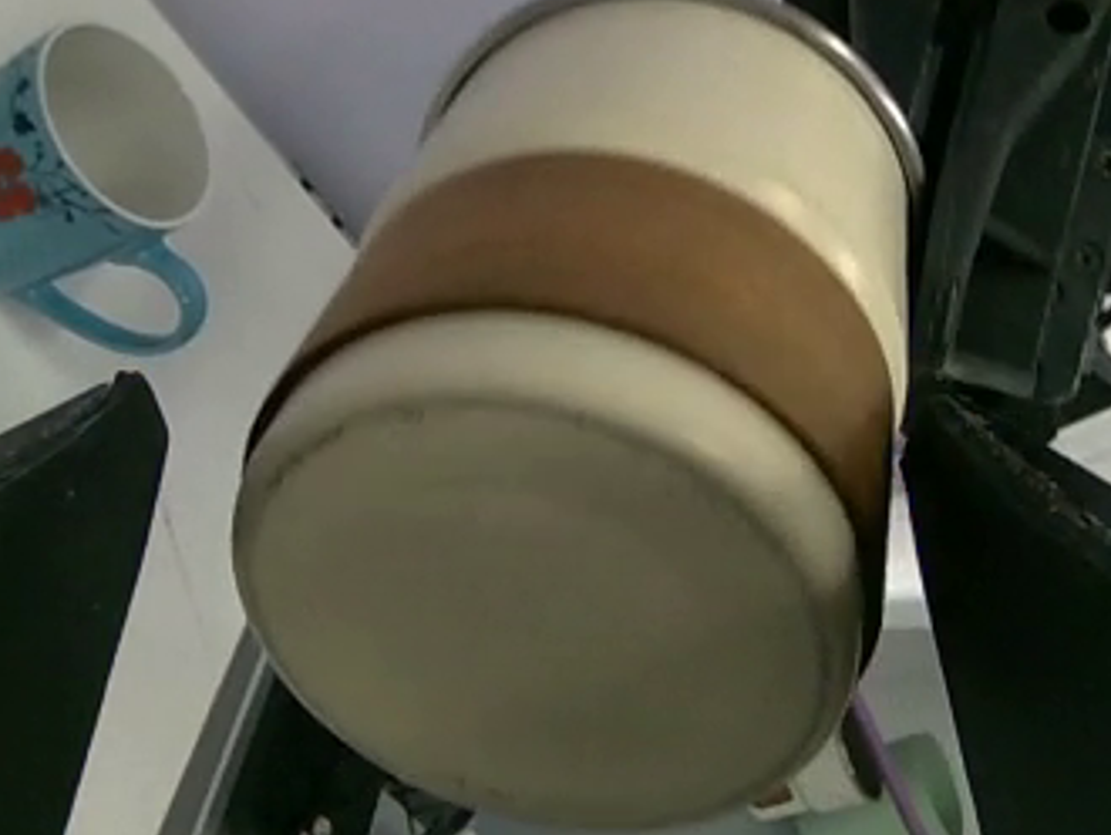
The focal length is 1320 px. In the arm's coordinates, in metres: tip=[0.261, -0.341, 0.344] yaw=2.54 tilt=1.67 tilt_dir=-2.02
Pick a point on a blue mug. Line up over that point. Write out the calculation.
Blue mug: at (48, 166)
Spot straight below the gripper: (528, 414)
Offset right in the picture: about 0.023 m, after correcting for the viewing angle (in raw pixels, the point is left of the landing spot)
Offset up in the picture: about 0.250 m
Picture right, in the arm's axes = (cos(yaw), sin(yaw)) = (cos(2.54), sin(2.54)) = (-0.824, 0.566)
Picture up, in the arm's axes = (-sin(yaw), cos(yaw)) = (-0.566, -0.824)
Move = offset right * picture right + offset up * picture up = 0.023 * (-0.824, 0.566) + 0.250 * (-0.566, -0.824) = (-0.160, -0.193) m
Target = tip + move = (0.261, -0.341) + (-0.160, -0.193) = (0.101, -0.534) m
Distance to move = sqrt((-0.160)^2 + (-0.193)^2) = 0.251 m
Lined up to begin with (within 0.02 m)? 0.251 >= 0.02, so no
